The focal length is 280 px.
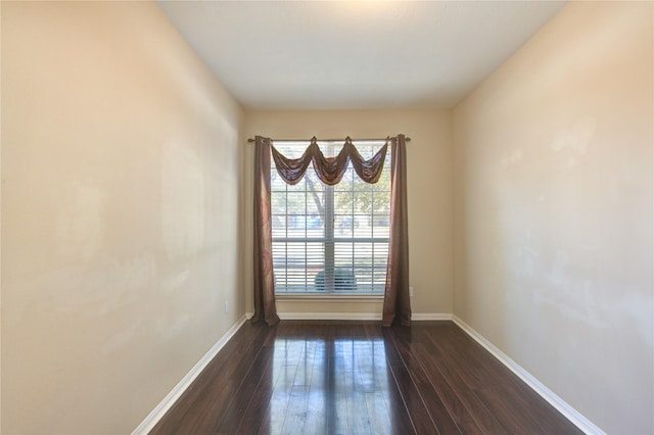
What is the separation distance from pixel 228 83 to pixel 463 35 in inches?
84.4

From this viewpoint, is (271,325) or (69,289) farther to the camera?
(271,325)

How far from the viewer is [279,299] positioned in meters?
3.60

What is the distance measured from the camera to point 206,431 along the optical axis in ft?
5.57

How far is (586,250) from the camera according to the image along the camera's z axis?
1694mm

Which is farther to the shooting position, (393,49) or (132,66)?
(393,49)

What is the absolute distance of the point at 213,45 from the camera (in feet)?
7.36

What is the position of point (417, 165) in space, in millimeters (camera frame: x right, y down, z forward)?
(1135, -648, 3559)

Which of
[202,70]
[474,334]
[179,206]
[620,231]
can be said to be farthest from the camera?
[474,334]

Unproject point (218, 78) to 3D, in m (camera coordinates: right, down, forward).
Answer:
(-1.05, -1.35, 2.75)

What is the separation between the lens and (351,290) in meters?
3.61

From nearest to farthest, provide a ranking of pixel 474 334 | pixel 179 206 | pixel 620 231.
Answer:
1. pixel 620 231
2. pixel 179 206
3. pixel 474 334

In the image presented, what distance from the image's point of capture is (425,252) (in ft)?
11.7

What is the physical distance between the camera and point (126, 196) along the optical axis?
1538 mm

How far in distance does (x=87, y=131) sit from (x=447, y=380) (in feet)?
9.19

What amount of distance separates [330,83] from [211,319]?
99.9 inches

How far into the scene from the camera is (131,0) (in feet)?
5.24

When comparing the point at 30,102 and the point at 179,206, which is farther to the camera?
the point at 179,206

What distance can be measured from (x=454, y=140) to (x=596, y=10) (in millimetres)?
1901

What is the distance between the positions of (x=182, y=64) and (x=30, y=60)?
3.94 feet

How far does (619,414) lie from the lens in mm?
1511

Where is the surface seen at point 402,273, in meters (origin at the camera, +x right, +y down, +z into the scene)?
(0.91, 0.68, 3.45)

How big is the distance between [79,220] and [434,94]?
3253 mm
